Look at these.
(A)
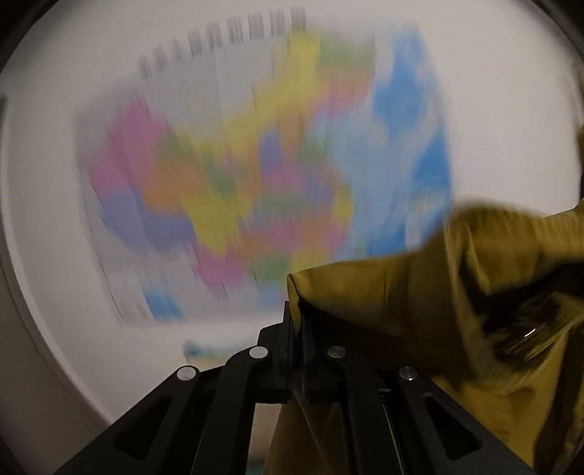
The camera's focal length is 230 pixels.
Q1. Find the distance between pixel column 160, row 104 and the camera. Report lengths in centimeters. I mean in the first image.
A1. 36.9 centimeters

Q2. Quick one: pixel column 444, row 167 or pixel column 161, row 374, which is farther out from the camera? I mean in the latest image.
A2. pixel column 161, row 374

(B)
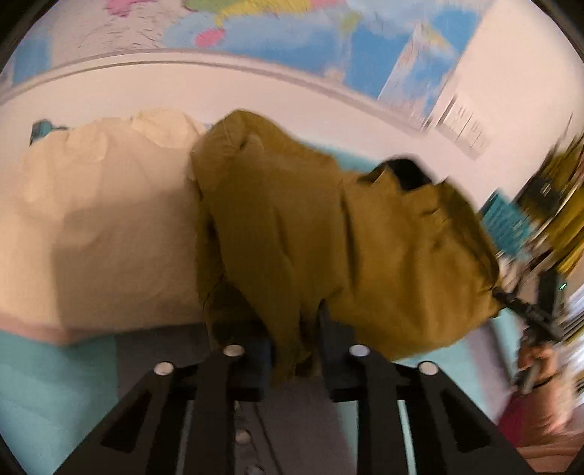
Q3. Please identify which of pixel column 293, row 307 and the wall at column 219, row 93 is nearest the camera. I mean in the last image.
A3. pixel column 293, row 307

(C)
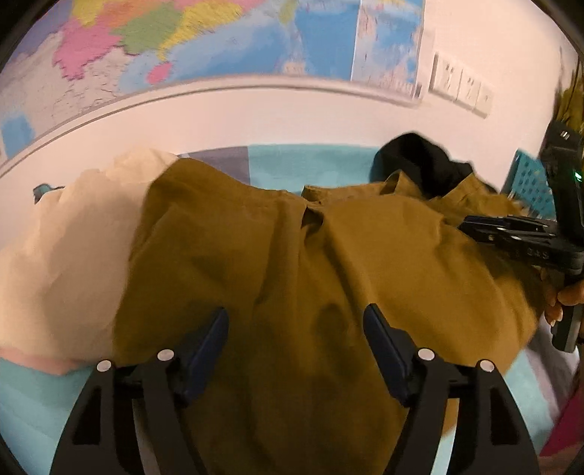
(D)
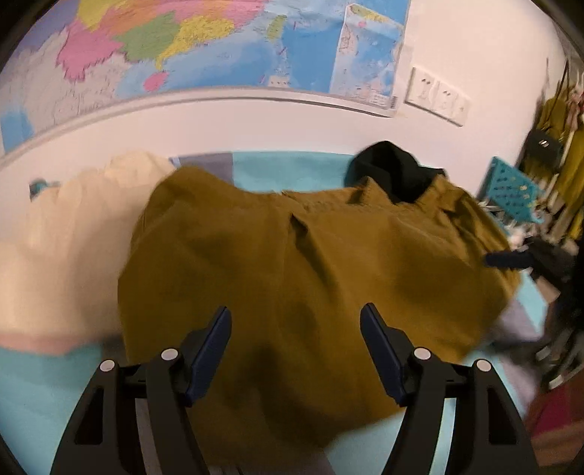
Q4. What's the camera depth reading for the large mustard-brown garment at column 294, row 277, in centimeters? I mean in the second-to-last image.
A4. 13.6 centimeters

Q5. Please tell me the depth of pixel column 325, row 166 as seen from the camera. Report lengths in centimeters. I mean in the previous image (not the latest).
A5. 36.1 centimeters

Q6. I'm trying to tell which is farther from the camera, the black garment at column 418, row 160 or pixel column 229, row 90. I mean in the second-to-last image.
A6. the black garment at column 418, row 160

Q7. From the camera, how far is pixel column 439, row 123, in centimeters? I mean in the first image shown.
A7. 36.7 centimeters

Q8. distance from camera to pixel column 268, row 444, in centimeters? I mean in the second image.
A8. 11.3 centimeters

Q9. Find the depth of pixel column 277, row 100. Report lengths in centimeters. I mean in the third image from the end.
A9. 28.8 centimeters

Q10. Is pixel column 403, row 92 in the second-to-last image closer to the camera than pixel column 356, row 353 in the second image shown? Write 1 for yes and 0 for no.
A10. 0

